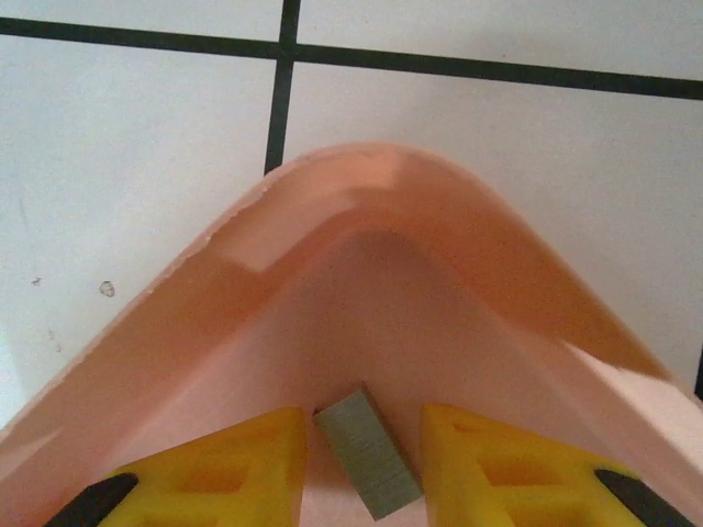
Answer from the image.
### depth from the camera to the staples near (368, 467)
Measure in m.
approx. 0.096 m

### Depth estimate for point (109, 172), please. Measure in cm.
approx. 10.2 cm

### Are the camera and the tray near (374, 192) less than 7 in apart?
yes

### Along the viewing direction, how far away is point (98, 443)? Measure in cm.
approx. 10.4 cm

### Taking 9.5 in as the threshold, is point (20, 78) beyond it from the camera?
no

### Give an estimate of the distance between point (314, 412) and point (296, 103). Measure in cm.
approx. 7.0 cm

